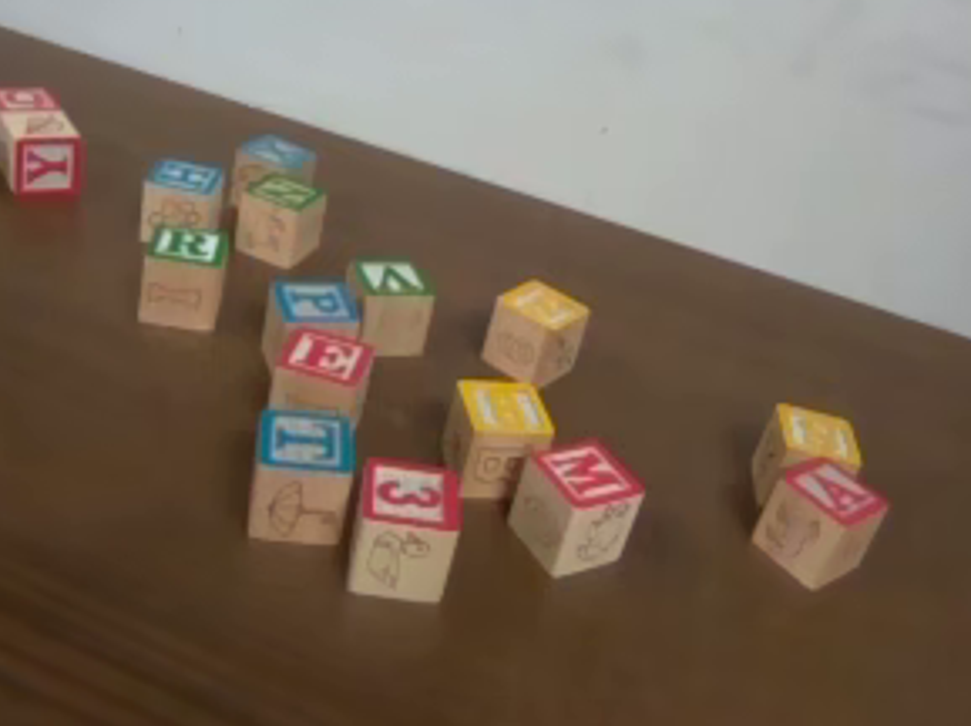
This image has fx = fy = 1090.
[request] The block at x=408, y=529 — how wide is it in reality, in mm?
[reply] 29mm
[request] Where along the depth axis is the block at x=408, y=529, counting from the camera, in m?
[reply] 0.327m
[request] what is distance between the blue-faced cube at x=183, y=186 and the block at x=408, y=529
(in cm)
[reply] 22.4cm
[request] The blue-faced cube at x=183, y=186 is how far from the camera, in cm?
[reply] 48.6cm
